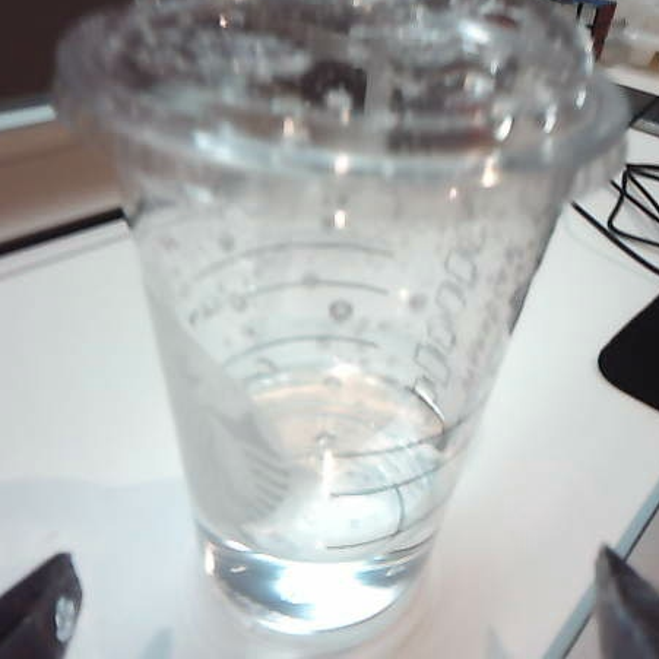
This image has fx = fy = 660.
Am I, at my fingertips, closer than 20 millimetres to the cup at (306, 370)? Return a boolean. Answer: false
